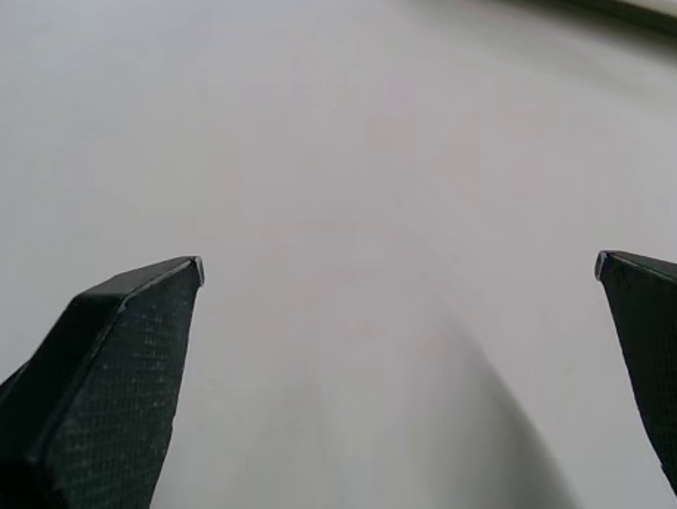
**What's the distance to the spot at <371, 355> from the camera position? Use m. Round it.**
0.13m

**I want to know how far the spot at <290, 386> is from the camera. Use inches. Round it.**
5in

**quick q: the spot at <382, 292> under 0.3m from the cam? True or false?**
True

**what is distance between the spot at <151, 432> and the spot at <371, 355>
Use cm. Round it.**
6cm

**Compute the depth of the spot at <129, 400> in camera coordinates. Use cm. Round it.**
7cm

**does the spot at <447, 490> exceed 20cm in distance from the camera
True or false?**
False

